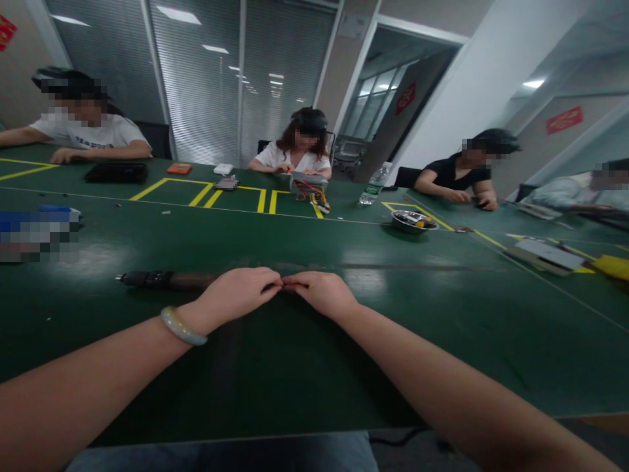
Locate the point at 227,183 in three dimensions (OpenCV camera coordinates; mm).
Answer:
(-373, -299, 816)

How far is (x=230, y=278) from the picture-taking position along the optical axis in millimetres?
289

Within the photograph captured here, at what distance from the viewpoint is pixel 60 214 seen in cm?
41.3

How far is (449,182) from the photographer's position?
1495mm

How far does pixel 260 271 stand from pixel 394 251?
0.445m

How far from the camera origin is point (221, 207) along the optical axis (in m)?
0.632

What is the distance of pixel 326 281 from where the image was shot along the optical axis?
0.329m

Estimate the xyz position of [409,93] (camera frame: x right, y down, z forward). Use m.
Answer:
(1.088, -2.208, 2.503)

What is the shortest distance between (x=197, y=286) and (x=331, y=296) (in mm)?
216

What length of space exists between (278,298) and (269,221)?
36.1cm

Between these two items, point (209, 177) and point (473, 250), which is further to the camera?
point (209, 177)

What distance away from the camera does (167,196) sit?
2.033 ft

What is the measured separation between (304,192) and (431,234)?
514 mm

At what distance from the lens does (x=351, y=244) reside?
2.013 feet

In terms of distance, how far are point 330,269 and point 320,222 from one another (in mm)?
271

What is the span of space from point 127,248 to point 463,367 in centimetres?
60.0

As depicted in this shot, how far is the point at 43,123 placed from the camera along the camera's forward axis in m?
0.660

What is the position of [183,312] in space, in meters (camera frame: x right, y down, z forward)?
(-0.164, 0.128, 0.235)

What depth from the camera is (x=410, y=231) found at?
2.581 feet
